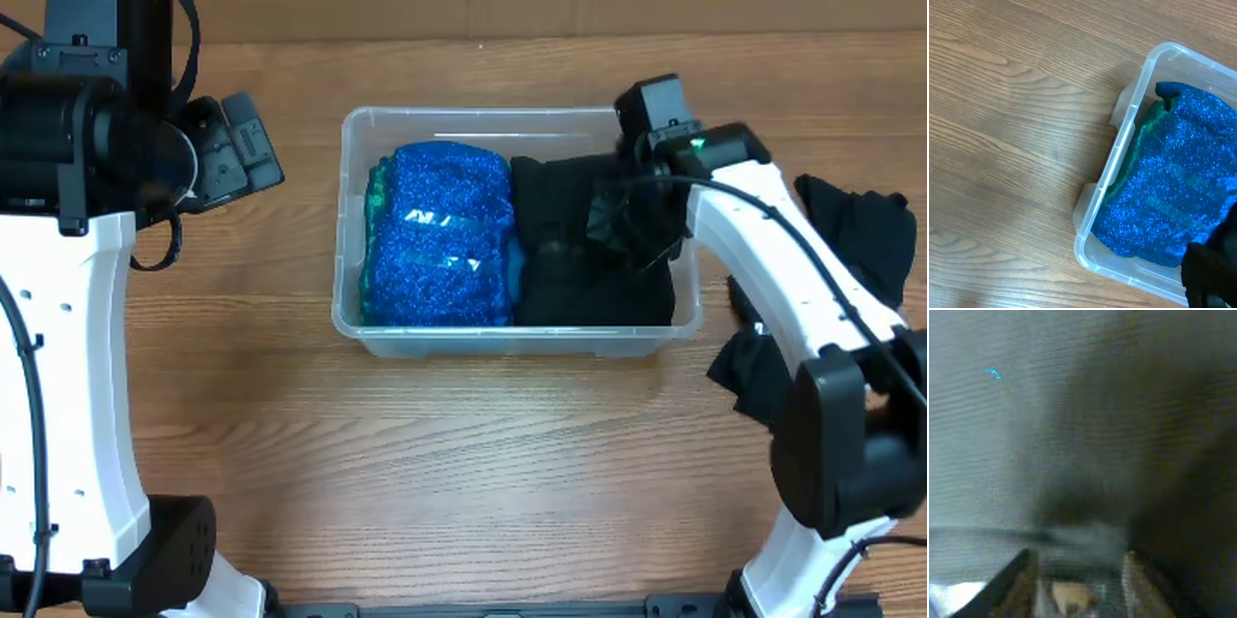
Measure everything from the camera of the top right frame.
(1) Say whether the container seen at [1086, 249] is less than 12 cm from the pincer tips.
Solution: No.
